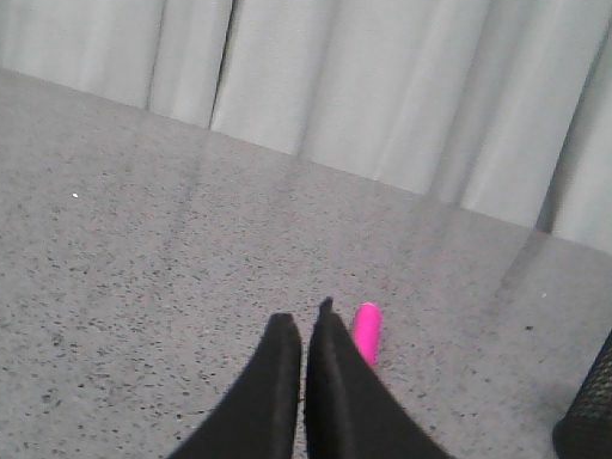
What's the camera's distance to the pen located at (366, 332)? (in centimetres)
32.2 cm.
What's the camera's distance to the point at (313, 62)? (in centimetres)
63.1 cm.
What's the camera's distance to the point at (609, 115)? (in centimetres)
64.9 cm.
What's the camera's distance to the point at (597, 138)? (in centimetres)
66.0 cm.
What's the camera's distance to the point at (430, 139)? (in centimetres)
65.7 cm.
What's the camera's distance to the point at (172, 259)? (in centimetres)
35.8 cm.
